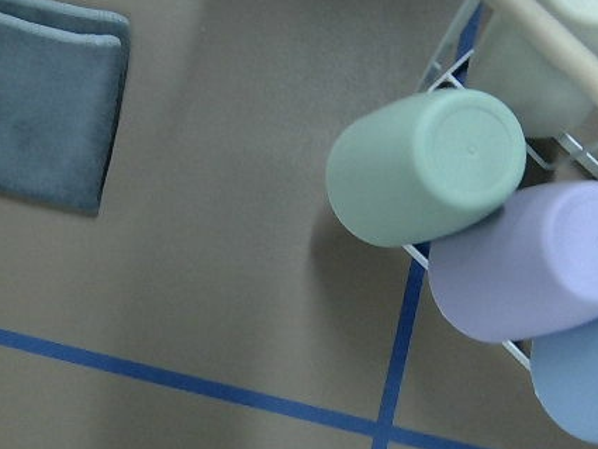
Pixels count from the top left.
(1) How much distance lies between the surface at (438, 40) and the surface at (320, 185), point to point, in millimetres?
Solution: Approximately 133 mm.
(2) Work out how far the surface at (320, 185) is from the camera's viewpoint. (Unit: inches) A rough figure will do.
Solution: Approximately 17 in.
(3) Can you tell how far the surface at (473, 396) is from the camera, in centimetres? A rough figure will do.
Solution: Approximately 42 cm.
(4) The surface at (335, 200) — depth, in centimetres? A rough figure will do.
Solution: Approximately 37 cm.
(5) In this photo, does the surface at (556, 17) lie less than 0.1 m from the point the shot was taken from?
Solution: No.
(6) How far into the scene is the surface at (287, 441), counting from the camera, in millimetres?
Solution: Approximately 409 mm.
